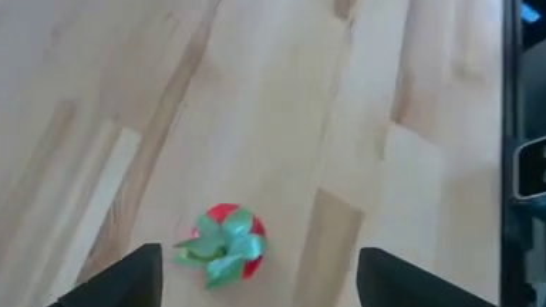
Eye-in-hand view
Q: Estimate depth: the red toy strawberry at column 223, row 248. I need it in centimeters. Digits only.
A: 18.4
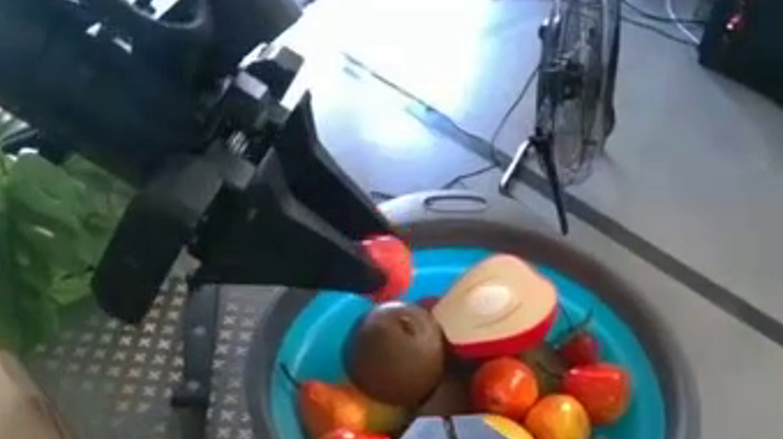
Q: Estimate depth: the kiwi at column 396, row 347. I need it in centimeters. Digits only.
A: 34.6
